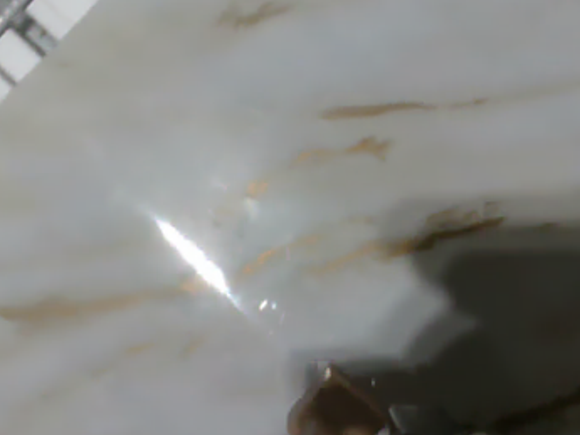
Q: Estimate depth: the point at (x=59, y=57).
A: 34.3cm
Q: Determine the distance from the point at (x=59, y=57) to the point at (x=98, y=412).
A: 16.0cm
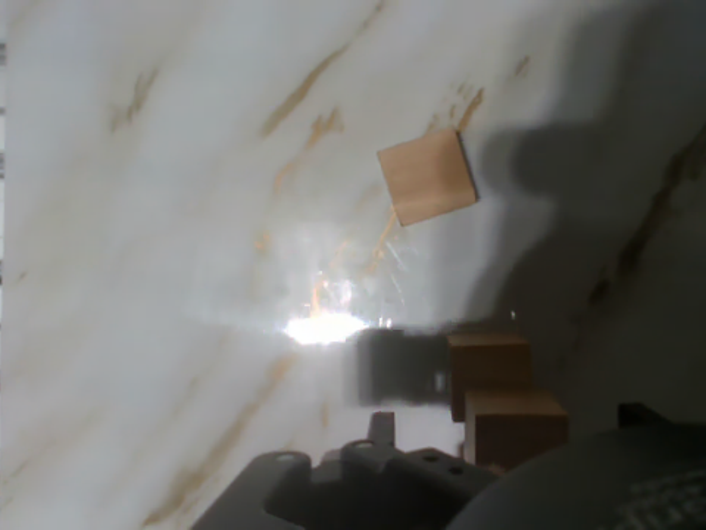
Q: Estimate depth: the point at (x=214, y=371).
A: 26.4cm
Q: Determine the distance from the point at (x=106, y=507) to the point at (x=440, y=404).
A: 14.2cm
